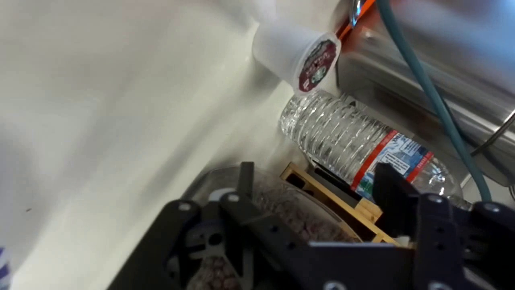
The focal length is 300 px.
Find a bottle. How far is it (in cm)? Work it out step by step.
Location: (344, 139)
Edges: (355, 191), (393, 129)
Size in pixels = √((393 - 355)² + (191 - 129)²) = 73 px
Physical size ≈ 6.9 cm
Depth = focal length × physical size / size in pixels = 300 × 6.9 / 73 = 28.4 cm
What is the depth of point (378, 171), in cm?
15.9
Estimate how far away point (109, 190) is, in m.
0.194
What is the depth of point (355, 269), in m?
0.084
